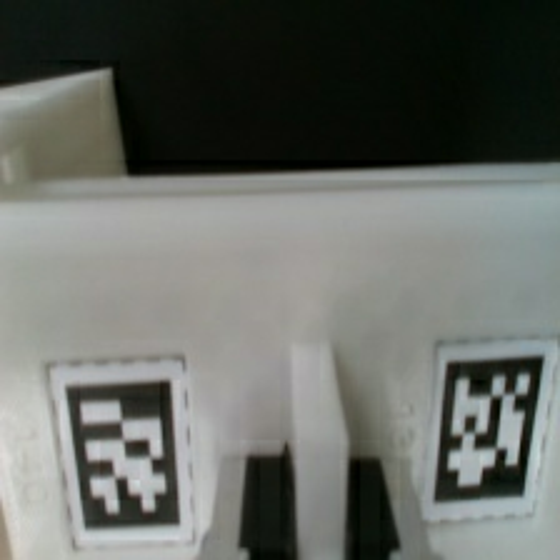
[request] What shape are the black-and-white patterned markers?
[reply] Rectangular
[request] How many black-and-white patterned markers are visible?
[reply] There are two patterned markers.
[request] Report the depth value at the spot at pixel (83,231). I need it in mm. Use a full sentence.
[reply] The depth of the spot at pixel (83,231) is 67 mm.
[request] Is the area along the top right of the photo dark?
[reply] Yes, the top right of the photo is almost black.
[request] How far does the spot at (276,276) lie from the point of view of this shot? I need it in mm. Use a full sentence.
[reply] The z-distance from the camera to the spot at (276,276) is 70 mm.
